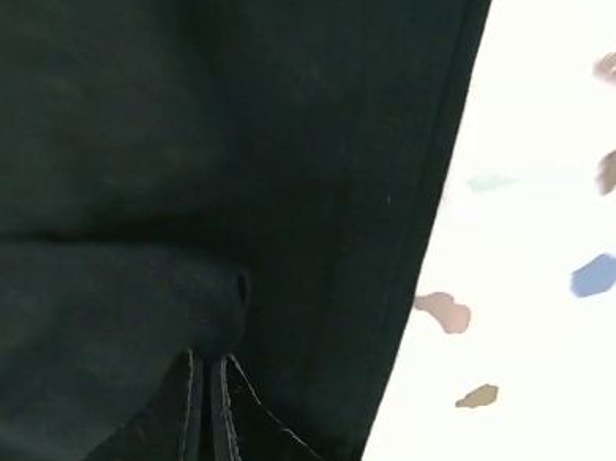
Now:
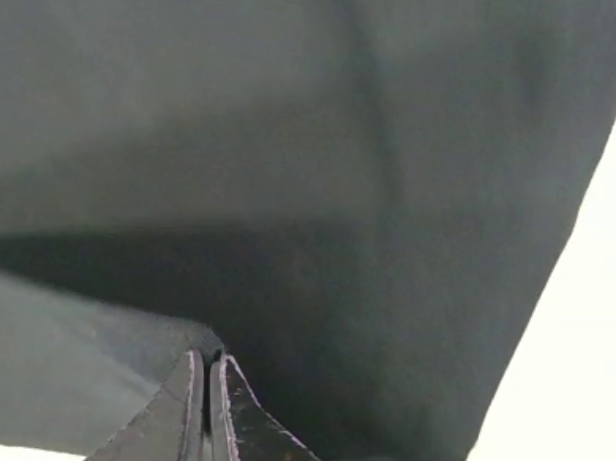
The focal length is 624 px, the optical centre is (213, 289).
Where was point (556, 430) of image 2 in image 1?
[546, 244]
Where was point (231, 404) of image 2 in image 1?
on the gripper
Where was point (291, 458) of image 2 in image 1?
on the gripper
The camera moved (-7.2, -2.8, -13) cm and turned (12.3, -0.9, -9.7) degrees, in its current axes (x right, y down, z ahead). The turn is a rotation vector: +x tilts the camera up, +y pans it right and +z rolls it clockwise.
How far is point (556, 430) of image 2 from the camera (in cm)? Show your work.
Same point in image 1: (546, 244)
Lens distortion: small
Without the rotation = (546, 244) rotated by (-12.3, 0.9, 9.7) degrees = (556, 438)
Parallax in y = 438 - 430 = 8 px, too small to triangulate
Estimated depth ≈ 29.1 cm
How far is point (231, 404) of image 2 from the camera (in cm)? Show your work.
Same point in image 1: it moves with the camera, so can't triangulate
Estimated depth ≈ 10.7 cm
